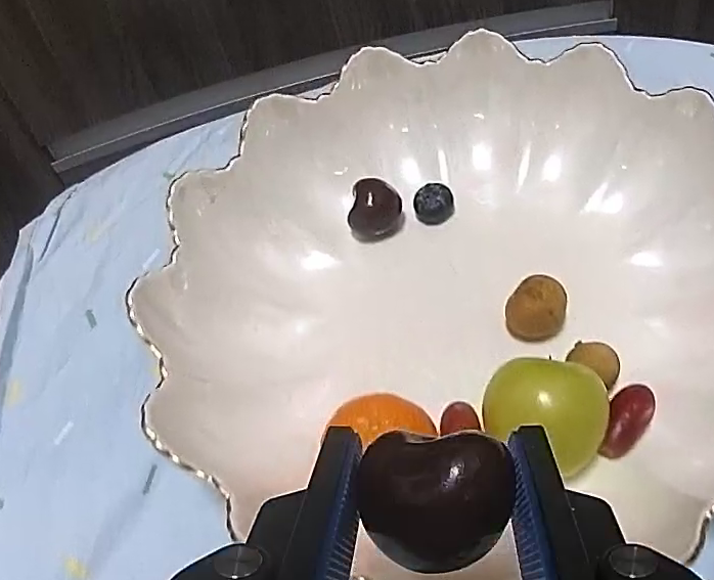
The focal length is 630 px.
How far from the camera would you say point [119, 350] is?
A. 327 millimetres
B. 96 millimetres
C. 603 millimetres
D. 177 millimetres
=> A
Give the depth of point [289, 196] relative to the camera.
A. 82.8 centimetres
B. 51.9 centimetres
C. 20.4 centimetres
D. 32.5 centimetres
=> D
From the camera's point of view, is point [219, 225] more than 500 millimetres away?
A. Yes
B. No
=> B
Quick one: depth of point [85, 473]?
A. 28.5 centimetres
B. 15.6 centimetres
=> A
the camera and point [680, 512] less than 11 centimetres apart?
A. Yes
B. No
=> B
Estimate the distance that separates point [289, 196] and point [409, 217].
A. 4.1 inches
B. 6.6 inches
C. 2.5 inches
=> C
